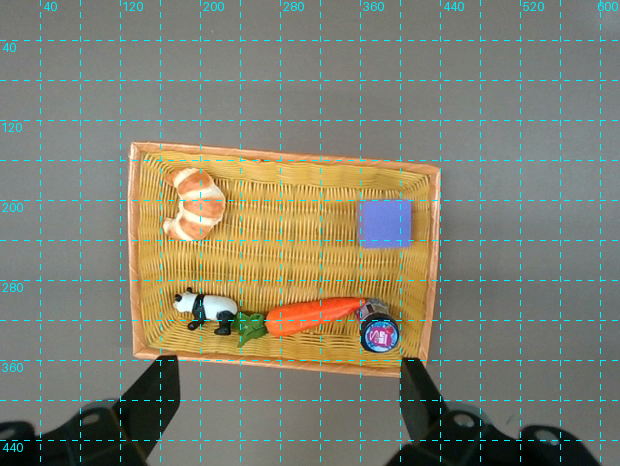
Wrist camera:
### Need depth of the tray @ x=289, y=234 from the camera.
21.3 inches

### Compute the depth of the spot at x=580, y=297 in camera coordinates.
22.0 inches

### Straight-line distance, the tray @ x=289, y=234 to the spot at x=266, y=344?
6.2 inches

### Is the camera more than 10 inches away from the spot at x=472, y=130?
yep

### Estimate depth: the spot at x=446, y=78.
20.6 inches

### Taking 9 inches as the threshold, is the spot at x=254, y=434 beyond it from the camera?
yep

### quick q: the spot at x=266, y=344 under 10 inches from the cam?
nope

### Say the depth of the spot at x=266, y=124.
20.8 inches

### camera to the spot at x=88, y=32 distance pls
20.1 inches

